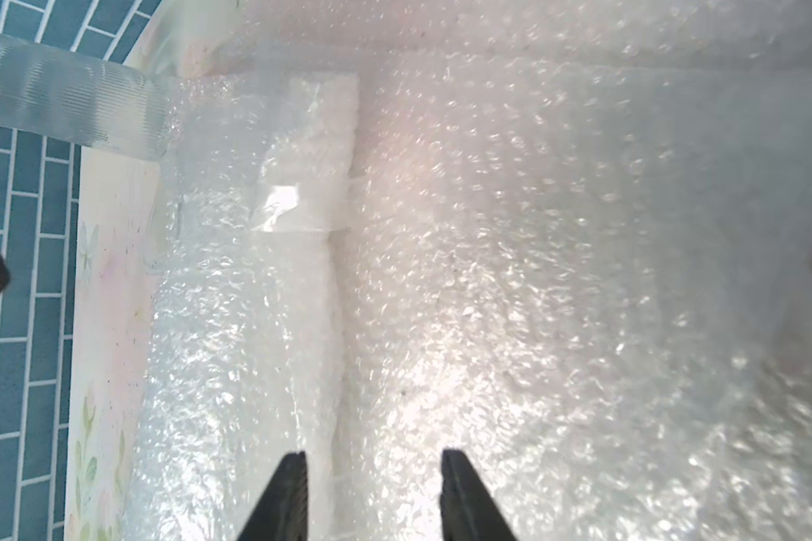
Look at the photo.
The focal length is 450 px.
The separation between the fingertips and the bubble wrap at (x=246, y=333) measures 11.9 cm.
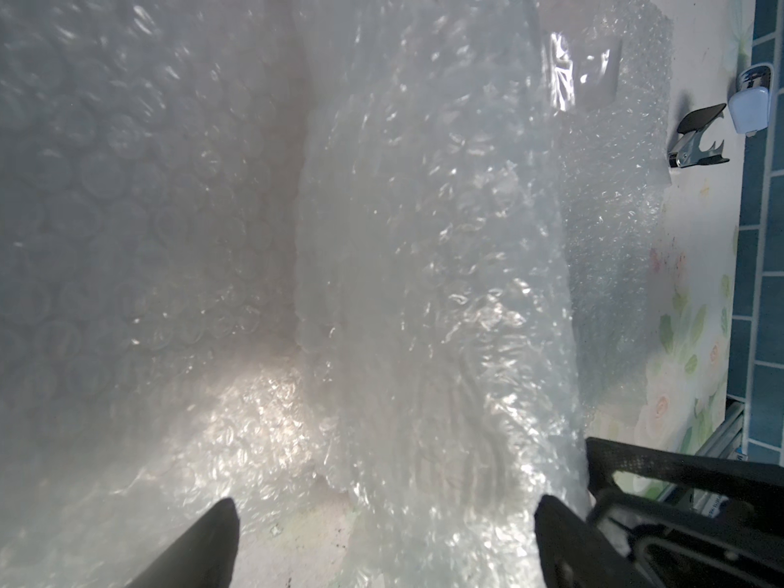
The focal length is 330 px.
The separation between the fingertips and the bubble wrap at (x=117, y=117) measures 14.1 cm.
